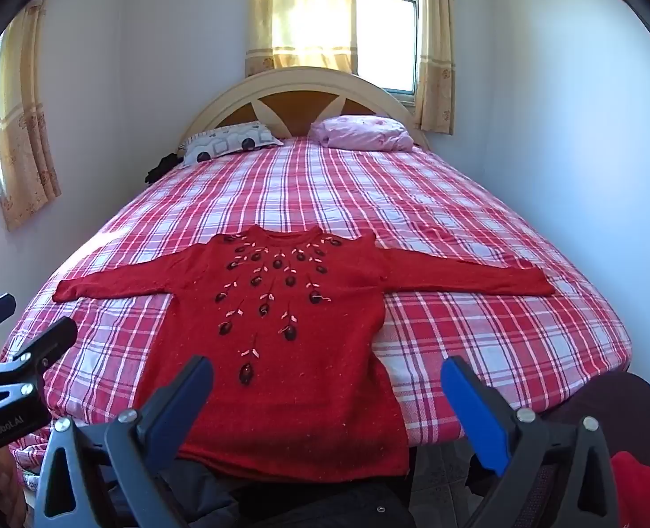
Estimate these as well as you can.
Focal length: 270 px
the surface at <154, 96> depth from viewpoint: 60.6 inches
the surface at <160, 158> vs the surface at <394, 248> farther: The surface at <160, 158>
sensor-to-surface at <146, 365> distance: 12.7 inches
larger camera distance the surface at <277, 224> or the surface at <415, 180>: The surface at <415, 180>
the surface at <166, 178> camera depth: 46.4 inches
